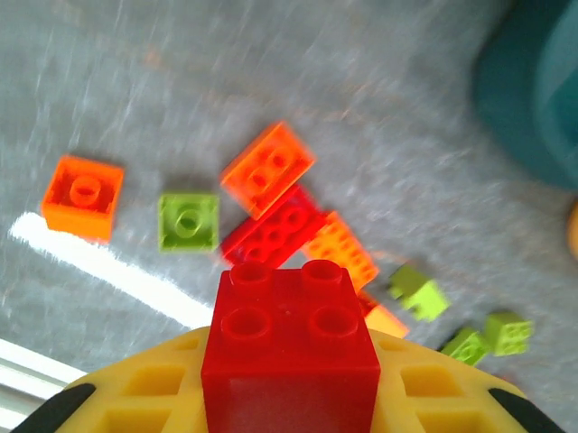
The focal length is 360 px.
[request] For this image, determine the depth of pixel (204, 251). Give it in centimetres. Number only.
[reply] 23.1
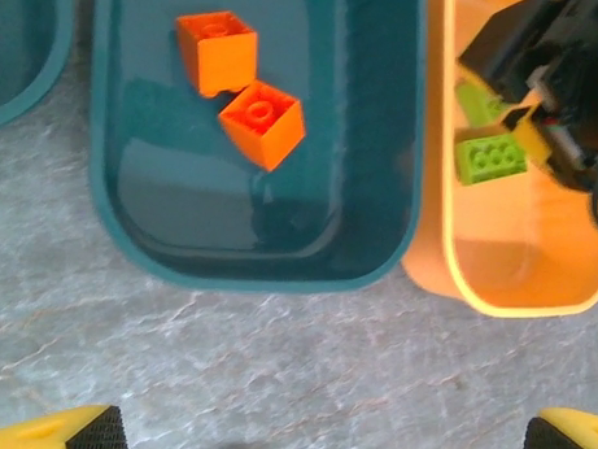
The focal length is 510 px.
[request] For this image, determine the depth of pixel (371, 315). Give it in centimetres. Number only.
[reply] 33.3
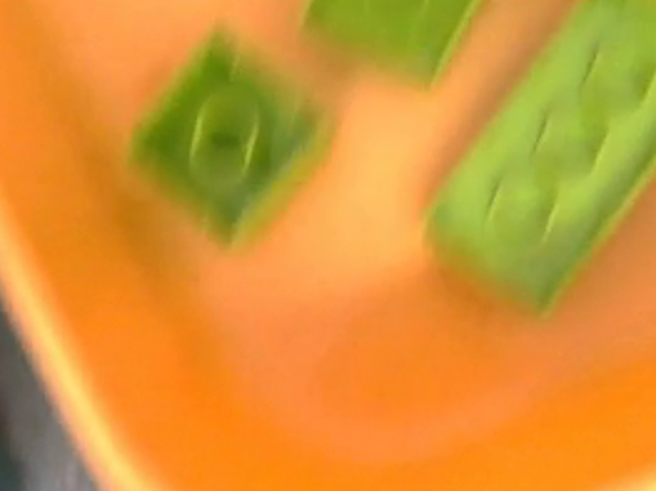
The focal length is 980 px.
[request] For this image, determine the depth of pixel (138, 41). Give it in centimetres. Number only.
[reply] 22.3
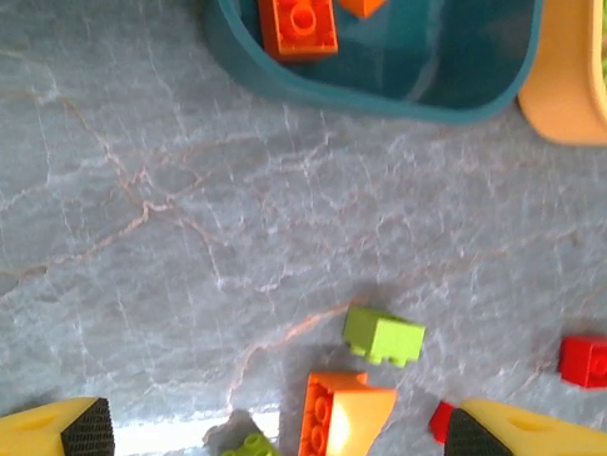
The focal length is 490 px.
[request] For this image, determine the depth of pixel (64, 25). Give it in centimetres. Number only.
[reply] 21.9
